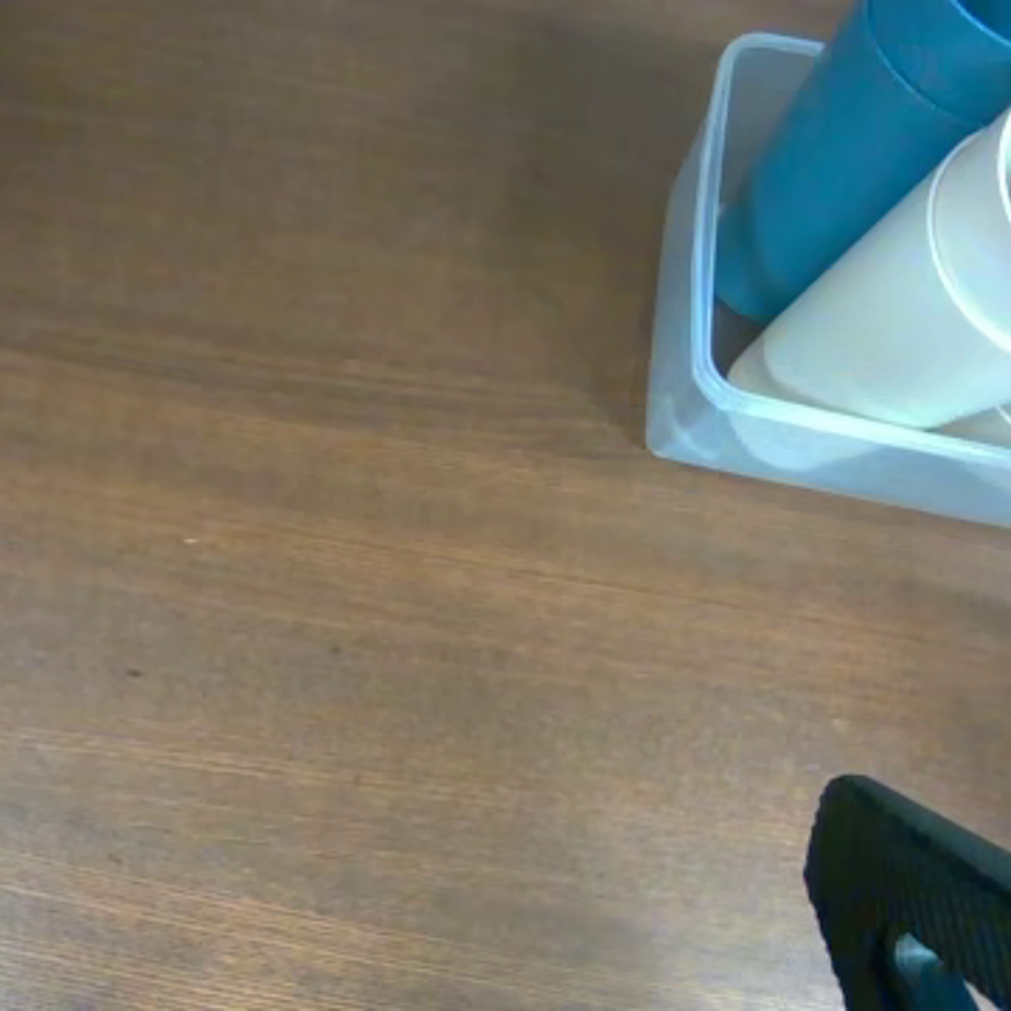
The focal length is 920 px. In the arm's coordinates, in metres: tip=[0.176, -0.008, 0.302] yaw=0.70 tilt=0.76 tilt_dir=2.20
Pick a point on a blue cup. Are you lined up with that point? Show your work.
Blue cup: pixel (928, 65)
Going straight down, the gripper lands at: (332, 801)
Offset right in the picture ~ 0.190 m
Offset up in the picture ~ 0.235 m
Picture right, in the arm's axes = (cos(yaw), sin(yaw)) = (cos(0.70), sin(0.70)) = (0.765, 0.644)
Picture up, in the arm's axes = (-sin(yaw), cos(yaw)) = (-0.644, 0.765)
Move = offset right * picture right + offset up * picture up = 0.190 * (0.765, 0.644) + 0.235 * (-0.644, 0.765) = (-0.006, 0.302) m
Target = tip + move = (0.176, -0.008) + (-0.006, 0.302) = (0.170, 0.294) m
Length of the move = sqrt((-0.006)**2 + 0.302**2) = 0.302 m
Lined up (within 0.02 m)? 0.302 >= 0.02, so no
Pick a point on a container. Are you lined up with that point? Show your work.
Container: pixel (728, 431)
Going straight down, the gripper lands at: (332, 801)
Offset right in the picture ~ 0.166 m
Offset up in the picture ~ 0.153 m
Picture right, in the arm's axes = (cos(yaw), sin(yaw)) = (cos(0.70), sin(0.70)) = (0.765, 0.644)
Picture up, in the arm's axes = (-sin(yaw), cos(yaw)) = (-0.644, 0.765)
Move = offset right * picture right + offset up * picture up = 0.166 * (0.765, 0.644) + 0.153 * (-0.644, 0.765) = (0.028, 0.224) m
Target = tip + move = (0.176, -0.008) + (0.028, 0.224) = (0.204, 0.216) m
Length of the move = sqrt(0.028**2 + 0.224**2) = 0.226 m
Lined up (within 0.02 m)? 0.226 >= 0.02, so no
